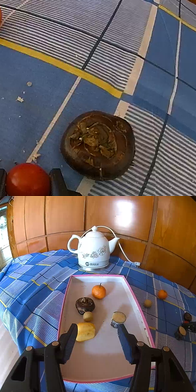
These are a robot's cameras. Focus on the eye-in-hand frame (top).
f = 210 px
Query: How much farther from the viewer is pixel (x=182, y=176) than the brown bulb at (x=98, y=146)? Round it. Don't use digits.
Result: three centimetres
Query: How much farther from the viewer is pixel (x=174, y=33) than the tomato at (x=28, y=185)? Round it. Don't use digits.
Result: thirteen centimetres
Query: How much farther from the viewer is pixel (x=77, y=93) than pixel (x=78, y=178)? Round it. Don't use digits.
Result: three centimetres
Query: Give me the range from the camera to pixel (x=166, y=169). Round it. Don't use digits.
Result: fourteen centimetres
